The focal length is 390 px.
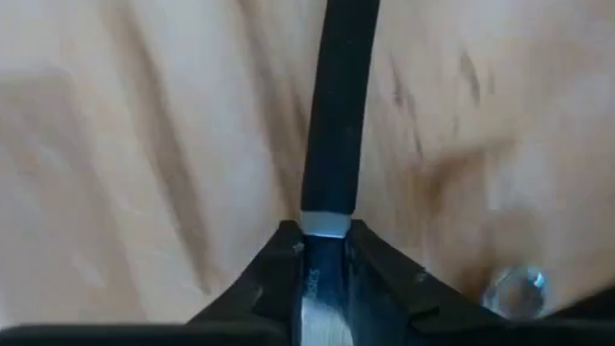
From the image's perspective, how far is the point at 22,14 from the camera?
0.102 metres

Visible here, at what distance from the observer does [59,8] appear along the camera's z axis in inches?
4.06

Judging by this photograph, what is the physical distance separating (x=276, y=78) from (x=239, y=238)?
49 millimetres

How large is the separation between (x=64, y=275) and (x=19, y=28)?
0.073 meters

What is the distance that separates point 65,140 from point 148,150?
24mm

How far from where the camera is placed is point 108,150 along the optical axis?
110mm

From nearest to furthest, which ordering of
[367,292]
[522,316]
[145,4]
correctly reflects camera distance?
[367,292] → [145,4] → [522,316]

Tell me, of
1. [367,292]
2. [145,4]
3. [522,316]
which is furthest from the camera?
[522,316]

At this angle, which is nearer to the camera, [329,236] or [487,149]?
[329,236]

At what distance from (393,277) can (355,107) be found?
4.4 cm

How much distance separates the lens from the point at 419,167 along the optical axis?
120mm

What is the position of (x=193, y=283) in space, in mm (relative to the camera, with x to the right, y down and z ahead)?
(-35, 34, 117)

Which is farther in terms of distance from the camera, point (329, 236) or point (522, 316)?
point (522, 316)

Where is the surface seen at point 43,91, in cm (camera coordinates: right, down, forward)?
(-7.5, -2.3, 10.6)

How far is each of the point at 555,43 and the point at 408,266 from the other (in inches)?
3.55

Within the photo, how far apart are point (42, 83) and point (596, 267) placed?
0.181 meters

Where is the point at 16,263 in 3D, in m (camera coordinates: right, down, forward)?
(-0.088, 0.027, 0.111)

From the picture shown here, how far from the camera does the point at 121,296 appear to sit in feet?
0.380

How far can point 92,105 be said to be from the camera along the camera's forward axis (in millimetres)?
107

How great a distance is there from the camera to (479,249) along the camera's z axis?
0.126 metres

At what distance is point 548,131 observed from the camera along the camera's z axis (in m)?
0.123

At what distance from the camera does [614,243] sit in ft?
0.428
